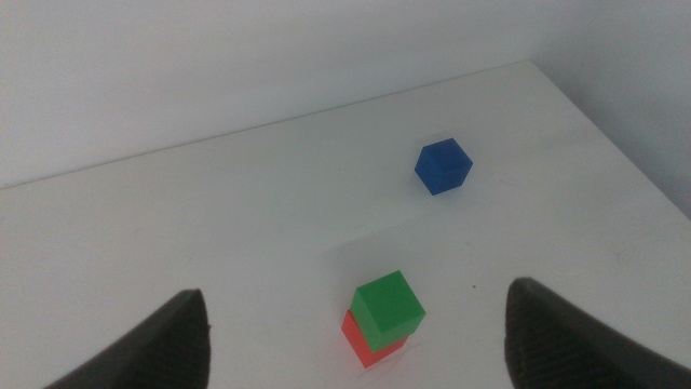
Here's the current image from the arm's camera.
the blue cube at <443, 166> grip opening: 7.0 cm
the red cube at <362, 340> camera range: 50.4 cm
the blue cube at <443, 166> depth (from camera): 64.1 cm
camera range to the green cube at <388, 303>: 46.2 cm
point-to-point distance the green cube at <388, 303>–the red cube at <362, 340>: 6.8 cm
